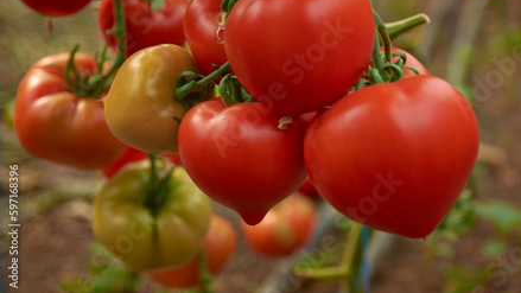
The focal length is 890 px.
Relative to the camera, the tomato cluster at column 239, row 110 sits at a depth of 46.2 cm.
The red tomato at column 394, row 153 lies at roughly 43.1 cm from the camera.
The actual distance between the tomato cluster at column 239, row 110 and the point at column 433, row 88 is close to 10.1 cm.
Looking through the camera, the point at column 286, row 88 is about 43.4 cm away.
